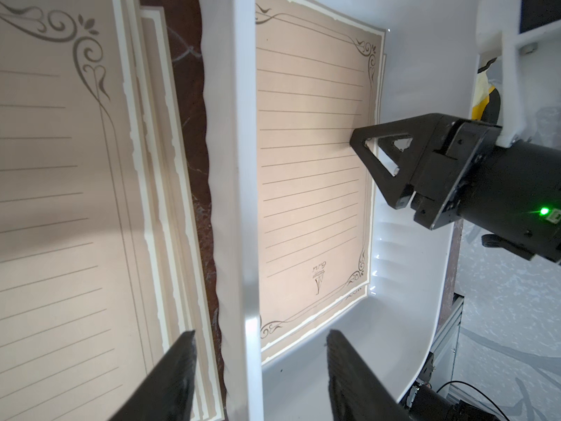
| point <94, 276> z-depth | 0.114 m |
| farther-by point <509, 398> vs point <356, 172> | 0.411 m |
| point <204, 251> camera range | 0.156 m |
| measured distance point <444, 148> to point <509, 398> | 0.841 m |
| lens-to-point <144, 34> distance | 0.110 m |
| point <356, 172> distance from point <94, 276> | 0.229 m |
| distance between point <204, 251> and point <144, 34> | 0.118 m |
